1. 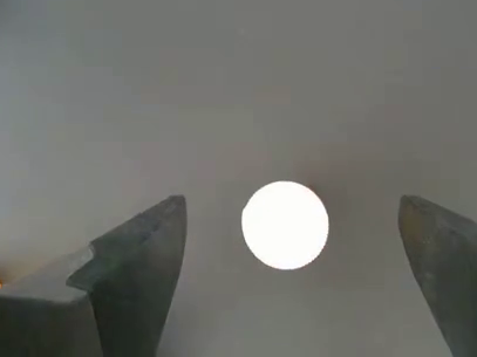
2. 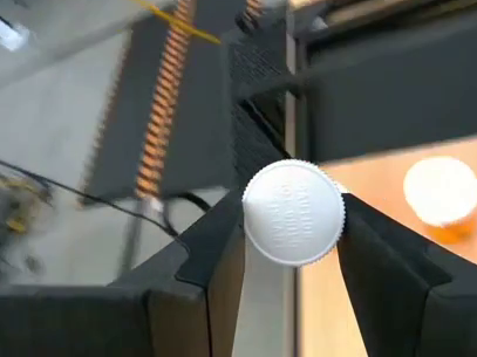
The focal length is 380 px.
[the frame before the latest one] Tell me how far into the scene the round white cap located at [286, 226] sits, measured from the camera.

It's about 4.6 inches away.

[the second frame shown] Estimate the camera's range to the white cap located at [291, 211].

3.7 inches from the camera.

